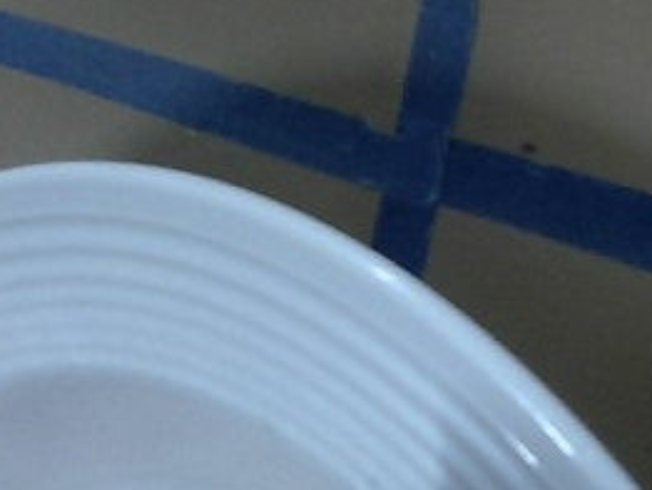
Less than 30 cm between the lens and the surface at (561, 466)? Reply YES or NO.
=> YES
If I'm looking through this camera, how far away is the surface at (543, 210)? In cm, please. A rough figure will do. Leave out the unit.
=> 16
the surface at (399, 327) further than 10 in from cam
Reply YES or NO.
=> NO
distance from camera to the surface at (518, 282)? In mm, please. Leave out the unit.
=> 158
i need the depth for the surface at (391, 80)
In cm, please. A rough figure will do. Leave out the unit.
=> 17
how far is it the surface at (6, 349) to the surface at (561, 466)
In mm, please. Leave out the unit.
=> 95
